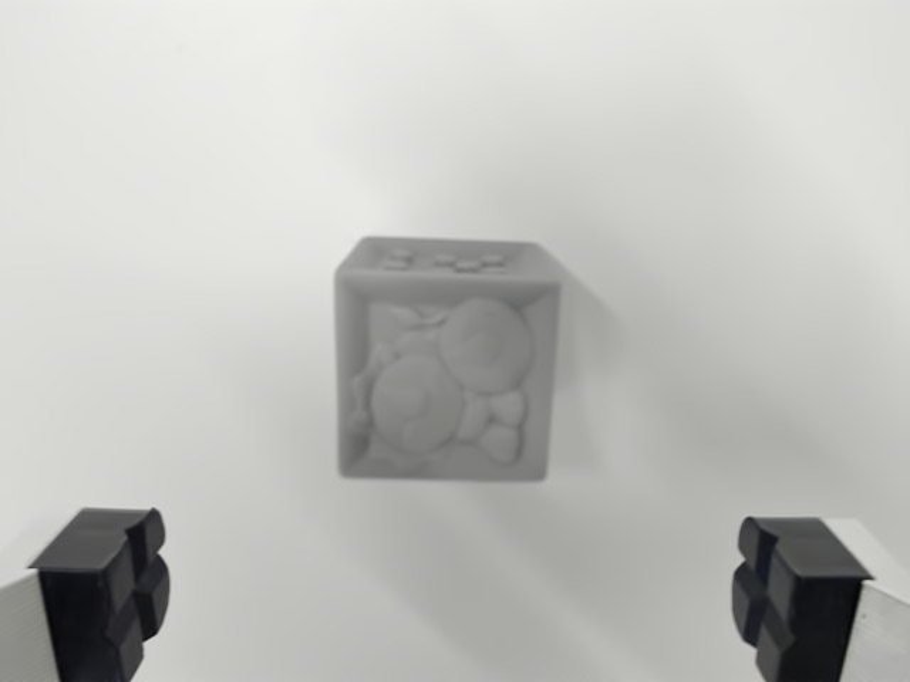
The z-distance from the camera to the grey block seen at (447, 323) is 17.4 cm.
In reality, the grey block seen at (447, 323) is 5.3 cm wide.
